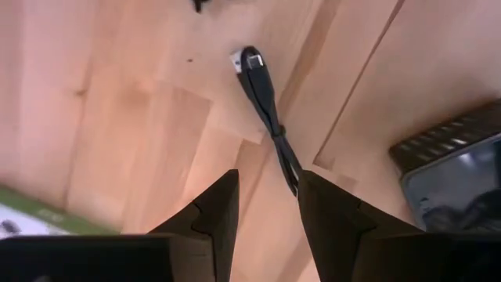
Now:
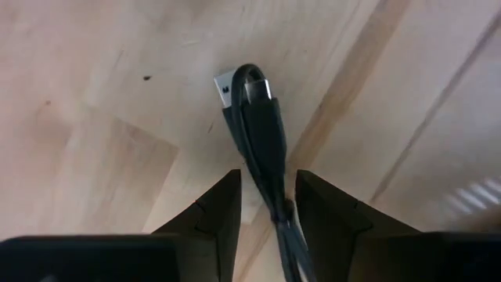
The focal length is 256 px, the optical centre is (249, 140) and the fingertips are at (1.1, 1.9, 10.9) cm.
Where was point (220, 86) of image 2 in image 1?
[233, 60]
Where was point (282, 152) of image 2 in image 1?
[272, 95]
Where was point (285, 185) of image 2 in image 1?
[279, 117]
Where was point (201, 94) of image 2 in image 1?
[223, 65]
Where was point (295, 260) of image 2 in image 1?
[288, 163]
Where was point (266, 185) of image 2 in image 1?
[266, 116]
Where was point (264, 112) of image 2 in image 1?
[260, 73]
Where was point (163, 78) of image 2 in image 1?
[200, 59]
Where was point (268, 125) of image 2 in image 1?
[264, 79]
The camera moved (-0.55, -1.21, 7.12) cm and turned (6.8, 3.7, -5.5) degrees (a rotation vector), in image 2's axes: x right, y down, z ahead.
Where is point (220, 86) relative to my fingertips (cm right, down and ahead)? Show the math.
Match in image 1: (233, 60)
Lens distortion: small
Corrected for the turn = (233, 60) rotated by (-6.8, -3.7, 5.5) degrees = (223, 90)
Parallax in y = 90 - 86 = 4 px, too small to triangulate
Depth by eye ≈ 10.0 cm
Right of the camera = (x - centre x) × depth / focal length = (220 - 249) × 10.0 / 256 = -1.1 cm
Down from the camera = (y - centre y) × depth / focal length = (86 - 140) × 10.0 / 256 = -2.1 cm
Offset = (right, down, depth) - fingertips = (-1.1, -2.1, 10.0) - (1.1, 1.9, 10.9) = (-2.2, -4.0, -0.9) cm
Is that point where the fingertips would close? no
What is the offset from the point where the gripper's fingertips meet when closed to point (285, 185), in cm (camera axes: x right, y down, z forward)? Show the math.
Match in image 1: (279, 117)
Lens distortion: small
Corrected for the turn = (279, 117) rotated by (-6.8, -3.7, 5.5) degrees = (263, 150)
Parallax in y = 150 - 185 = -35 px
Pixels from centre = 150 - 140 = 10 px
Depth = (focal length × move down - pixels from centre × move ahead) / parallax = (256 × (-1.21) - 10 × 7.12) / (-35) = (-309.76 - 71.2) / (-35) = -380.96 / (-35) = 10.9 cm
Right of the camera = (x - centre x) × depth / focal length = (285 - 249) × 10.9 / 256 = 1.5 cm
Down from the camera = (y - centre y) × depth / focal length = (185 - 140) × 10.9 / 256 = 1.9 cm
Offset = (right, down, depth) - fingertips = (1.5, 1.9, 10.9) - (1.1, 1.9, 10.9) = (0.4, 0.0, 0.0) cm
Is that point where the fingertips would close? yes
